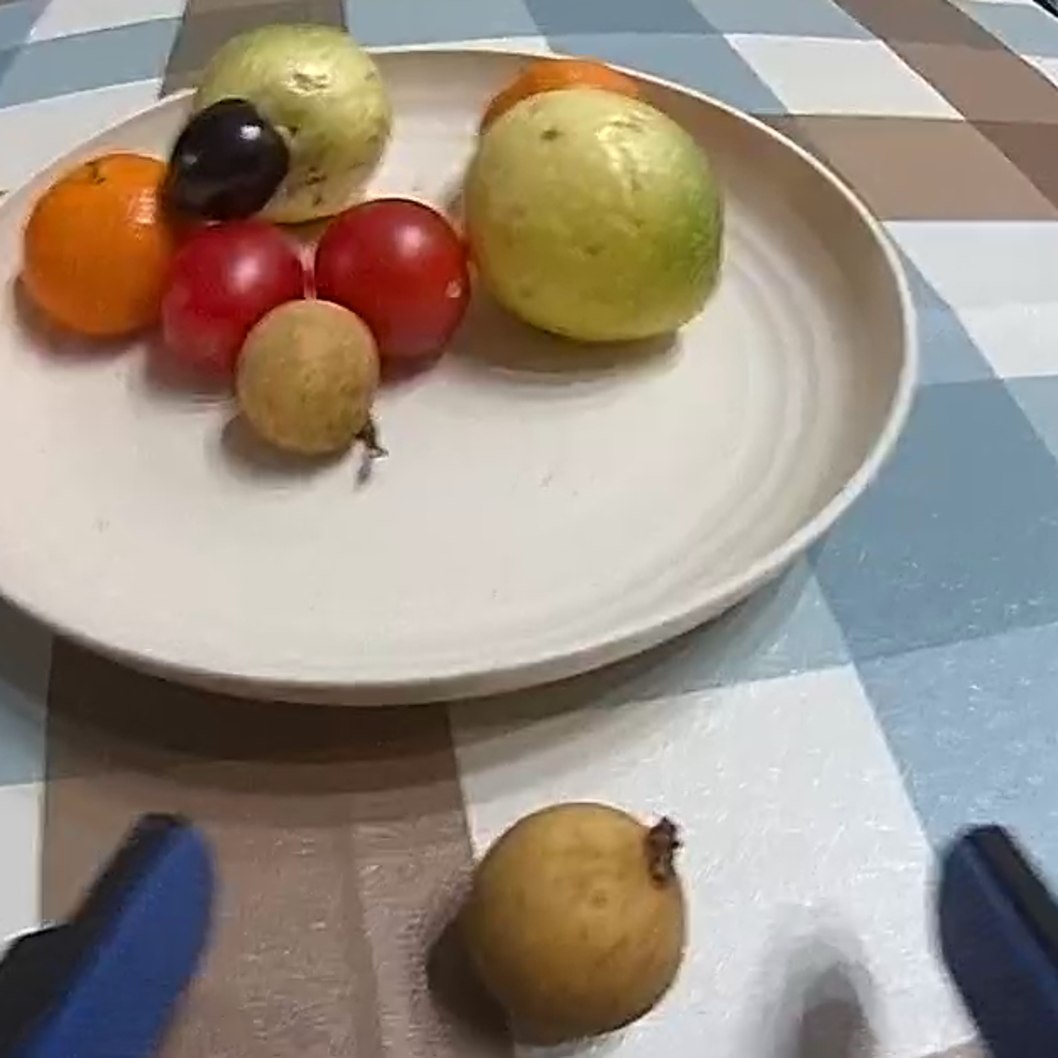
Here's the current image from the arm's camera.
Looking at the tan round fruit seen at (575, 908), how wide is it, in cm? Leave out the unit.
3

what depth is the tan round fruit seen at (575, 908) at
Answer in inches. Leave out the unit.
4

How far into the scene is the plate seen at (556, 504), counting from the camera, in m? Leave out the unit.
0.18

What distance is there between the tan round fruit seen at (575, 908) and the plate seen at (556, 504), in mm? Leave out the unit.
85

